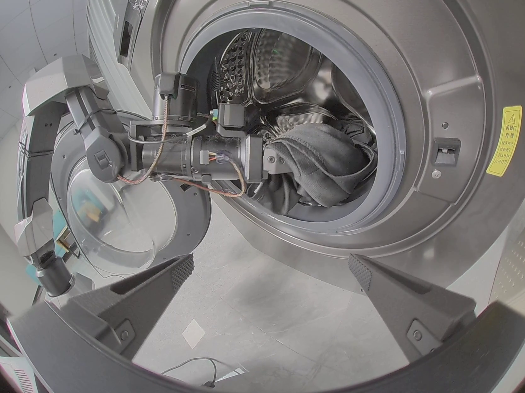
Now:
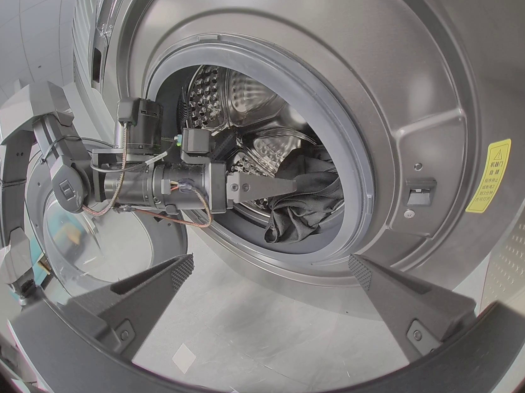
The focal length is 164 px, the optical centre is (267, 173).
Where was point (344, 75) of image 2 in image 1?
[382, 40]
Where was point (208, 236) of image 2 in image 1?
[233, 208]
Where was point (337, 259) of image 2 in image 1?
[363, 227]
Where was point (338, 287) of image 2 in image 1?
hidden
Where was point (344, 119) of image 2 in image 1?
[382, 78]
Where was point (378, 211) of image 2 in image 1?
[408, 171]
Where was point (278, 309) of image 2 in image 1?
[293, 284]
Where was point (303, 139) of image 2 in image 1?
[325, 115]
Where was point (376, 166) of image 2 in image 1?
[409, 123]
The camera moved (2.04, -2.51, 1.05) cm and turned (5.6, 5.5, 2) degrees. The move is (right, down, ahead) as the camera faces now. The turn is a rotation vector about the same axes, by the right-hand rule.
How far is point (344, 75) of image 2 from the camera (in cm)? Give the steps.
In image 1: (382, 40)
Lens distortion: too large to triangulate
Depth ~ 7.6 cm
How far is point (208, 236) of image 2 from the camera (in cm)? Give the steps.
In image 1: (233, 208)
Lens distortion: small
Without the rotation = (233, 208) rotated by (-5.6, -5.5, -2) degrees = (217, 228)
Disparity in x = 217 - 208 = 9 px, too small to triangulate
Depth ~ 39.0 cm
